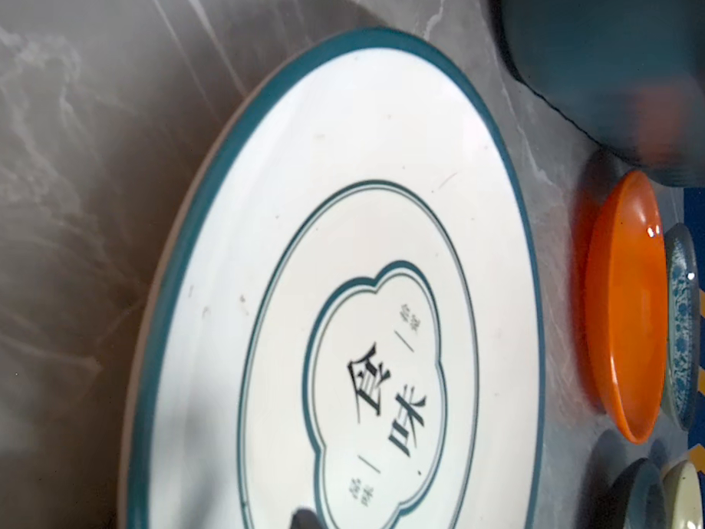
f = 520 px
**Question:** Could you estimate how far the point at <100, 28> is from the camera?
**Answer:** ~8.7 centimeters

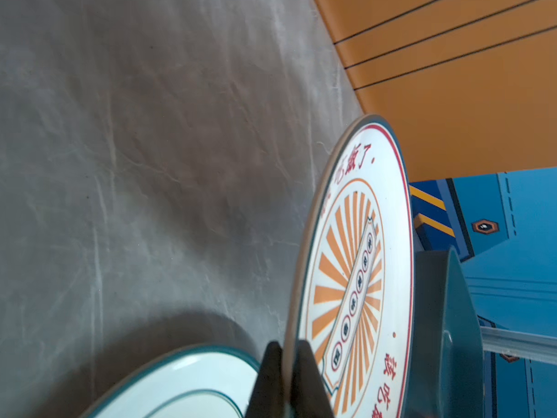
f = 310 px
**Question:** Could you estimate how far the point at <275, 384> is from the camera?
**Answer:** ~7.6 centimeters

